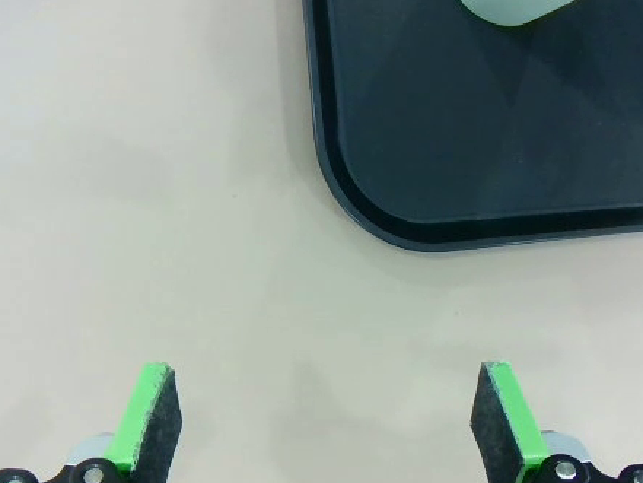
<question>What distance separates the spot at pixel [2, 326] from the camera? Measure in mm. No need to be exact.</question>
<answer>Looks like 245 millimeters.</answer>
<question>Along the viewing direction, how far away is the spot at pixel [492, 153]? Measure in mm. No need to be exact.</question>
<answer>Depth: 276 millimeters.</answer>
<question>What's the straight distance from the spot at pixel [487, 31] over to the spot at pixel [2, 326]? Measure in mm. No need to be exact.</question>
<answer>It comes to 313 millimeters.</answer>
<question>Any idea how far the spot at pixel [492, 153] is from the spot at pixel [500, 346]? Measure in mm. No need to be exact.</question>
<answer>109 millimeters or so.</answer>
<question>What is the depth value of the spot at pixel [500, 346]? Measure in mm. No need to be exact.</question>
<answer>I'd say 285 millimeters.</answer>
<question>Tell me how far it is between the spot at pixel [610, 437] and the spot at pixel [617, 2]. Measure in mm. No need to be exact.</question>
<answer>Just about 292 millimeters.</answer>
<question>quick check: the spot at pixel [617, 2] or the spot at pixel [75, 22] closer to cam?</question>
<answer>The spot at pixel [75, 22] is closer to the camera.</answer>
